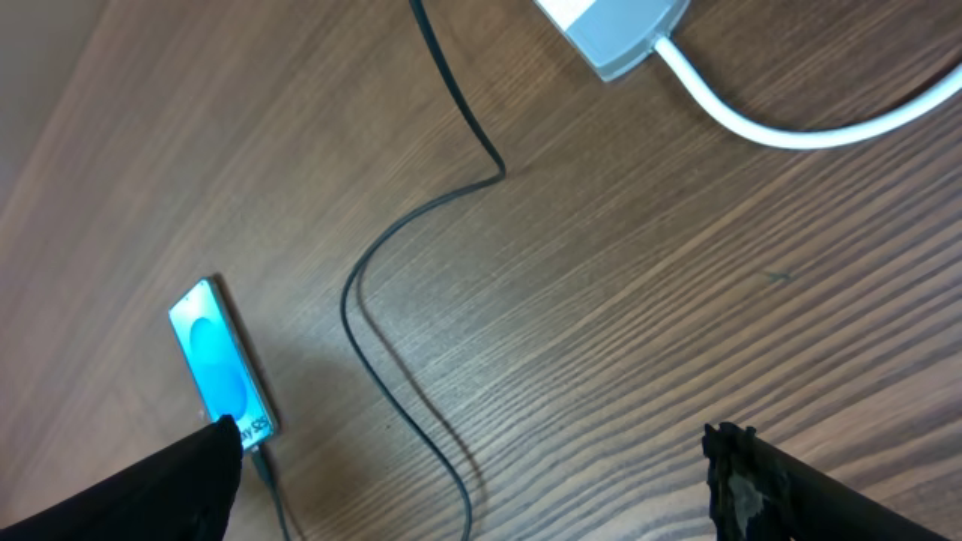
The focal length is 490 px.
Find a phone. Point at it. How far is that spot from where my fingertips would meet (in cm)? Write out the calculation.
Where the fingertips would meet: pixel (475, 447), depth ≈ 9.5 cm
Phone: pixel (218, 362), depth ≈ 40.6 cm
Ahead = object depth - fingertip depth = 40.6 - 9.5 = 31.1 cm
Right of the fingertips ≈ -21.6 cm
Down from the fingertips ≈ 4.4 cm
Total distance = sqrt(ahead^2 + right^2 + down^2) = sqrt(31.1^2 + (-21.6)^2 + 4.4^2) = 38.1 cm
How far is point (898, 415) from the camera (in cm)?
22.0
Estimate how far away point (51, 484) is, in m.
0.555
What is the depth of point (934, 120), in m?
0.210
